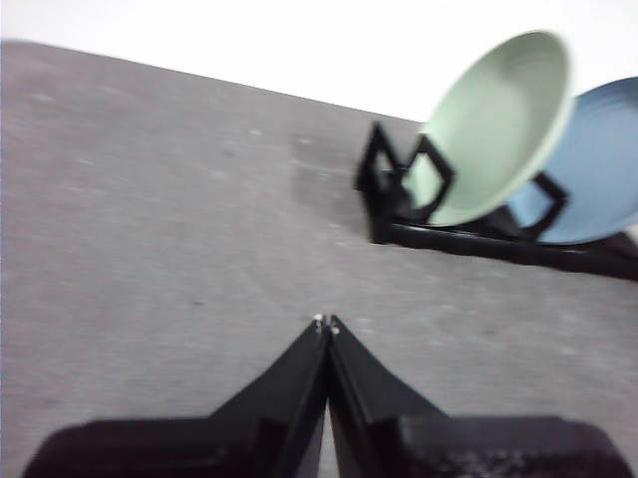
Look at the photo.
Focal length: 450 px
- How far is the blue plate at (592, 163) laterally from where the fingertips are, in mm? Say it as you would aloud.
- right: two hundred seventy-three millimetres
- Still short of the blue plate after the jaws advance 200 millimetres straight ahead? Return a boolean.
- true
